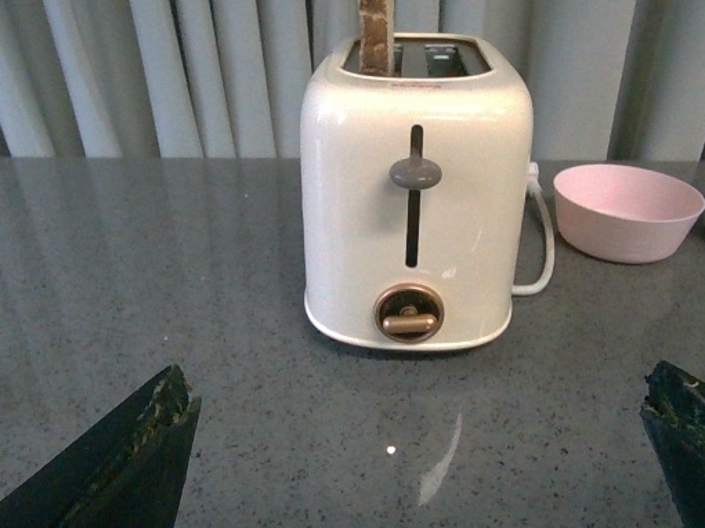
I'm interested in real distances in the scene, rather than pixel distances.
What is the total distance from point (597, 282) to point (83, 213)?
0.462 meters

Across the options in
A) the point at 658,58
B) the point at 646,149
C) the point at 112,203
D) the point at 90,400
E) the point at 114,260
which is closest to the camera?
the point at 90,400

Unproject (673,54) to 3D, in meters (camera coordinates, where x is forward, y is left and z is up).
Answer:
(0.590, -0.352, 0.229)

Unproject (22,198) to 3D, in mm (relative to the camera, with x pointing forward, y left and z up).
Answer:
(559, 335, 67)

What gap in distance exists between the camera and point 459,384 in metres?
0.322

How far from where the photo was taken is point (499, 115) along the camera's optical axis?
266 mm

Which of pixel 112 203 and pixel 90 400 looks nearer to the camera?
pixel 90 400

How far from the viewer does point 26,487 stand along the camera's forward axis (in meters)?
0.070

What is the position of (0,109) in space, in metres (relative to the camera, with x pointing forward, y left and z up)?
(0.636, 0.408, 0.179)

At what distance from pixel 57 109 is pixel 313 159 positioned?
0.514 metres

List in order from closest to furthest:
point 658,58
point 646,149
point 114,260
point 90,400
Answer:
1. point 90,400
2. point 114,260
3. point 658,58
4. point 646,149

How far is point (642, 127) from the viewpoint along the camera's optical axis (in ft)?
2.120

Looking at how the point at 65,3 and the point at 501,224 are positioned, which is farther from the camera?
the point at 65,3

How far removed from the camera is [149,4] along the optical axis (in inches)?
22.28

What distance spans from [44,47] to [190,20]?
0.609ft

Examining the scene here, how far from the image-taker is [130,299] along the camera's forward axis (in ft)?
1.322

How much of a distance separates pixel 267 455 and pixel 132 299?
0.185 metres

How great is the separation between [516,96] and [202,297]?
255mm

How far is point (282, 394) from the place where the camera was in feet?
1.038

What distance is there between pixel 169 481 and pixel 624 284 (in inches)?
15.70

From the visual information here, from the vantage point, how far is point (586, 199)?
502 millimetres

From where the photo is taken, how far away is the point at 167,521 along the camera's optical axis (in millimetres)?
91
